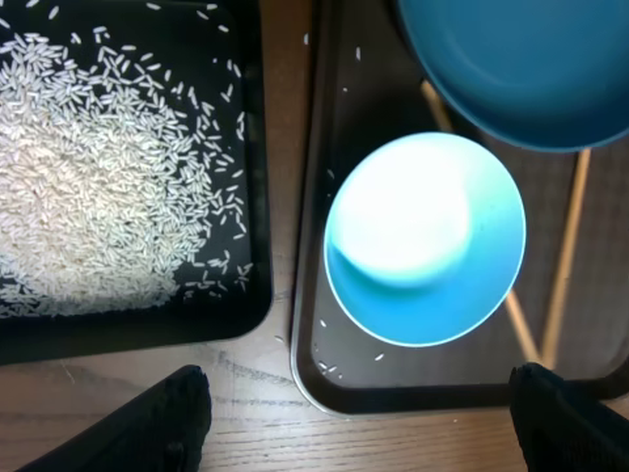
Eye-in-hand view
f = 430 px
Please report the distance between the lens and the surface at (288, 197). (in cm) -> It's 26.1 centimetres away.
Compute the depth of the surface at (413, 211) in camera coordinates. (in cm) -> Roughly 26.9 centimetres from the viewpoint.
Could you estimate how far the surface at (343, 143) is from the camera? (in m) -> Around 0.257 metres.
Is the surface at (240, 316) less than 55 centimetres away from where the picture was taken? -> yes
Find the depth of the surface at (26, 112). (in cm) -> About 22.8 centimetres.
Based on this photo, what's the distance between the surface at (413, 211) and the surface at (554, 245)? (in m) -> Somewhere around 0.117 metres.
